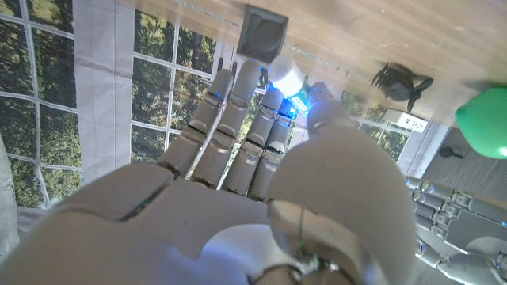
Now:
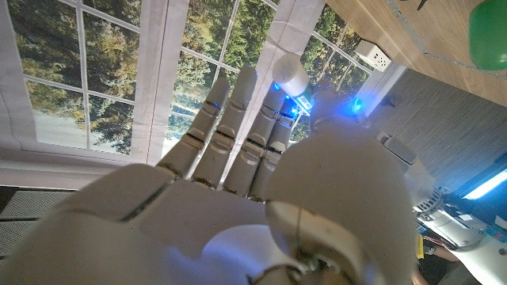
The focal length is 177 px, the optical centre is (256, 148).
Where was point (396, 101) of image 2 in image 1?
[463, 151]
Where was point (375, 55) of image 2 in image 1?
[407, 120]
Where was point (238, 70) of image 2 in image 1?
hidden
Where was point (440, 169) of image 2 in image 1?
out of view
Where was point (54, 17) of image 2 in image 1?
[153, 138]
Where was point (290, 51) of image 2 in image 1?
hidden
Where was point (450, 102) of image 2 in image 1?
out of view
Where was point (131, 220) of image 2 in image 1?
on the gripper
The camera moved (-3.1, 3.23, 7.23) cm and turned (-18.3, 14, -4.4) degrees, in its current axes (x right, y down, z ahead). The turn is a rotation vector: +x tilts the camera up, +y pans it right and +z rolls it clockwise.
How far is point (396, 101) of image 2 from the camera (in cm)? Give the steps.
Same point in image 1: (463, 151)
Lens distortion: small
With the camera's turn undone = (463, 151) rotated by (18.3, -14, 4.4) degrees = (387, 110)
Shift in x = 387 - 396 = -9 px, too small to triangulate
Depth by eye ~ 168.1 cm
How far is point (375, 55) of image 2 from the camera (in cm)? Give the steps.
Same point in image 1: (407, 120)
Lens distortion: small, but non-square pixels can throw off triangulation
Depth by eye ~ 66.7 cm
